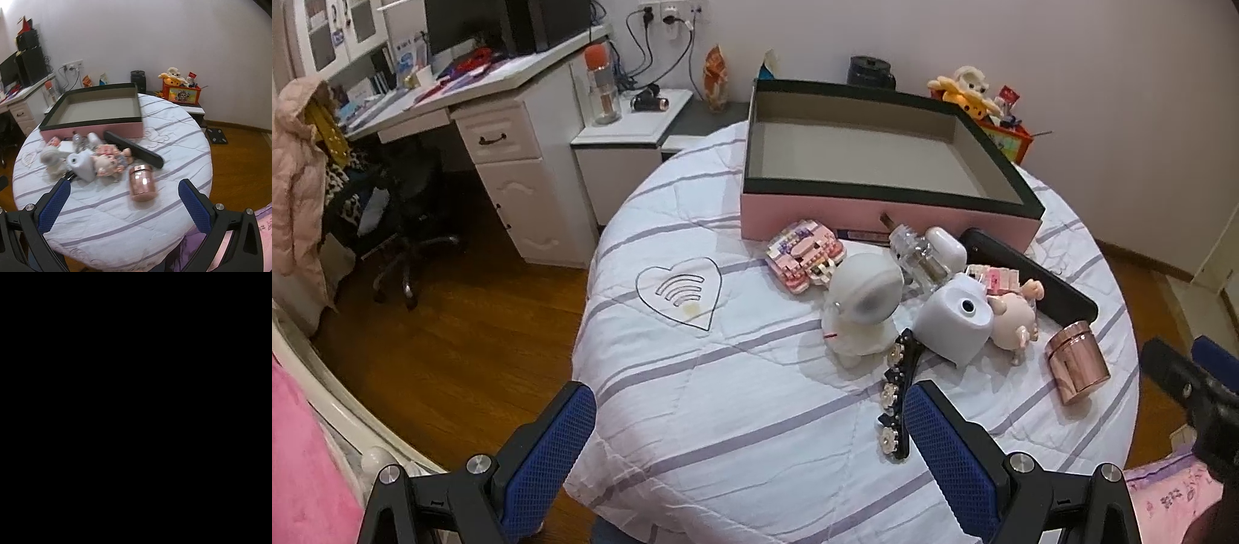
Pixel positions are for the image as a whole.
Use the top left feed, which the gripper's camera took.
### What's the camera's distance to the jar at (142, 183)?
19.0 centimeters

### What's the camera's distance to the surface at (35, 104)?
87.2 centimeters

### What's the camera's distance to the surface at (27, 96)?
78.2 centimeters

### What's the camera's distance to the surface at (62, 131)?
29.1 centimeters

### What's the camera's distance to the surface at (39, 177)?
22.7 centimeters

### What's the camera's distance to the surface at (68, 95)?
45.3 centimeters

